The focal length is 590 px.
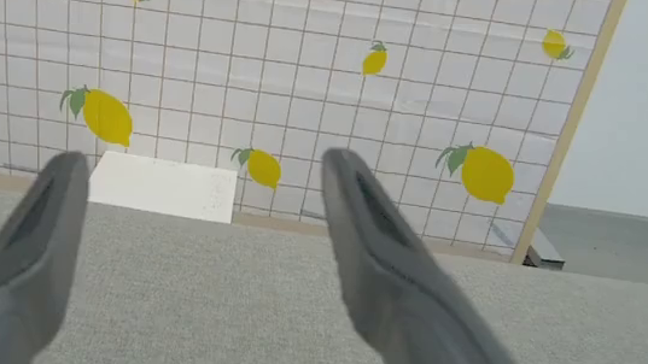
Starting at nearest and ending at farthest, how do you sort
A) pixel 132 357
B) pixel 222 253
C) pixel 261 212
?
pixel 132 357 → pixel 222 253 → pixel 261 212

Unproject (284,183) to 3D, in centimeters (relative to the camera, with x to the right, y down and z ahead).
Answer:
(-6.5, 0.2, 97.2)

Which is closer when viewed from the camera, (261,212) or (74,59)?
(74,59)

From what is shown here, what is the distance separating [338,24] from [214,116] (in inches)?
9.09

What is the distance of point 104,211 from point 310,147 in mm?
547

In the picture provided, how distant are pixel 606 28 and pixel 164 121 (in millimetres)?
639

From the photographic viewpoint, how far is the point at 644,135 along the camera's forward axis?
1.180m

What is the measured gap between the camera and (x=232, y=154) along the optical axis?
37.00 inches

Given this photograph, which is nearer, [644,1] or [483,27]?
[483,27]

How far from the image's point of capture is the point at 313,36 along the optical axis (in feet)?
2.817

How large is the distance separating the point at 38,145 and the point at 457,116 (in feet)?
2.177

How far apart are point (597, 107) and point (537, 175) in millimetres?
237

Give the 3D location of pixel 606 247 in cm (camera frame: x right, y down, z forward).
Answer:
(52.4, 12.0, 128.0)

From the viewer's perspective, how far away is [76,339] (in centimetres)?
29.4

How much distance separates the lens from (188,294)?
0.346 m

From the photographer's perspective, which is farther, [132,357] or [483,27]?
[483,27]

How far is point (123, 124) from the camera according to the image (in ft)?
2.947

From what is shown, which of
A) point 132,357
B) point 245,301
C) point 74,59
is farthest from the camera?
point 74,59

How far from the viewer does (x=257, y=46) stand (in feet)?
2.807

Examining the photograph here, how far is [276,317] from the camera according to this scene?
1.137ft

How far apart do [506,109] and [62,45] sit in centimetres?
66.9

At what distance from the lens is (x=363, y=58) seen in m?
0.881

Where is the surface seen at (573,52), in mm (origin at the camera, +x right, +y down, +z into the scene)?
(341, -184, 907)
